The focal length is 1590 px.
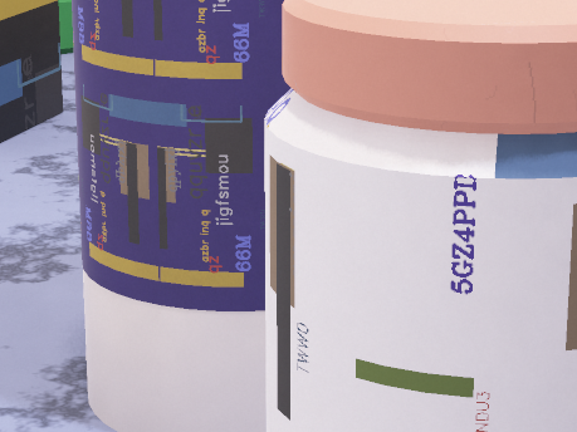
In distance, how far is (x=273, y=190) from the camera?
0.798ft

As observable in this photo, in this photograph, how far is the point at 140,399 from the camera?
1.373ft

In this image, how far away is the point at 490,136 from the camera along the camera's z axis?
8.65 inches

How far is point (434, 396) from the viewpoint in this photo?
227 millimetres

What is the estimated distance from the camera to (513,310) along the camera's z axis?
222 mm

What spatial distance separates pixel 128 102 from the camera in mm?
395

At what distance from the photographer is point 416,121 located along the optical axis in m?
0.221

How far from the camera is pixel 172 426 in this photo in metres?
0.415

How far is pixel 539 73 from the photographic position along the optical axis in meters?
0.215
